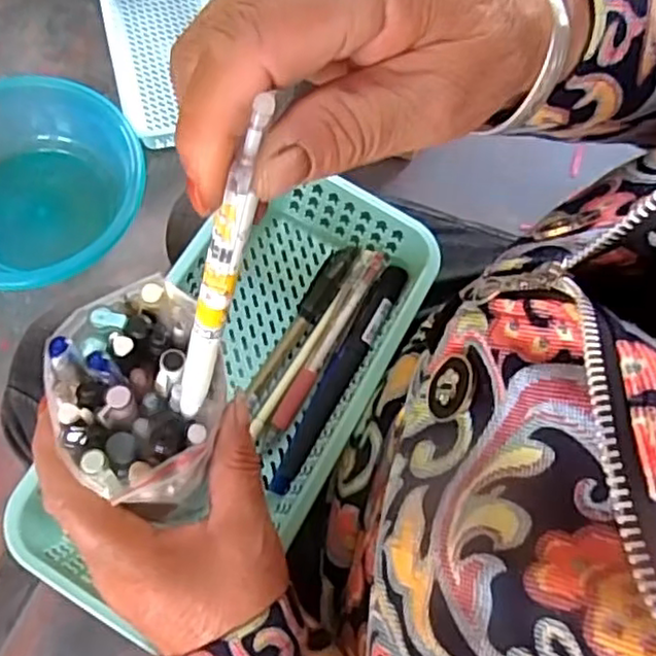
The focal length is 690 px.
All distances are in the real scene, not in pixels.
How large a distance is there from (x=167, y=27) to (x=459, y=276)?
1.953ft

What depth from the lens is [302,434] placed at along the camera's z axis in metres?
0.403

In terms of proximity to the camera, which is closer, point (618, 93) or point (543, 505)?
point (543, 505)

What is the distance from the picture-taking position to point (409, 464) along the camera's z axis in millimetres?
250

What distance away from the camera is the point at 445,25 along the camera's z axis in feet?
0.560

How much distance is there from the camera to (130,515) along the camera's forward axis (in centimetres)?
26.1

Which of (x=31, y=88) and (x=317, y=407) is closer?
(x=317, y=407)

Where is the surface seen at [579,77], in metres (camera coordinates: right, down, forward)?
(0.082, -0.083, 0.231)

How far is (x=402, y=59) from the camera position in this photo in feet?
0.567

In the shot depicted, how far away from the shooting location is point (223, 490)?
27.6 centimetres

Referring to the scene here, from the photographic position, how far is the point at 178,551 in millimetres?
263

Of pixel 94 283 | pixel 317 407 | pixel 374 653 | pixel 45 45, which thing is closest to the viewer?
pixel 374 653

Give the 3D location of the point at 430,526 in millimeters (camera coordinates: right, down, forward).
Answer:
(32, 63, 225)

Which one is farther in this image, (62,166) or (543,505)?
(62,166)

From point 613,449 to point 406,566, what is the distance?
0.319ft

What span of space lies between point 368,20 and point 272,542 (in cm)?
19.9

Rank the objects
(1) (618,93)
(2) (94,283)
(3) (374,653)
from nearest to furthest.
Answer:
1. (3) (374,653)
2. (1) (618,93)
3. (2) (94,283)

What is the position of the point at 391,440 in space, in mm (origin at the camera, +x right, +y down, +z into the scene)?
(30, 54, 341)

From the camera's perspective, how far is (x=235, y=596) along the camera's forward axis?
26.6 cm

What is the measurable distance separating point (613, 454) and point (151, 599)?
0.600ft

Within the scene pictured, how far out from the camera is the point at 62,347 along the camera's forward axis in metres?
0.254

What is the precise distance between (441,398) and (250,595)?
4.19 inches

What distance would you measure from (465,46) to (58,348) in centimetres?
17.7
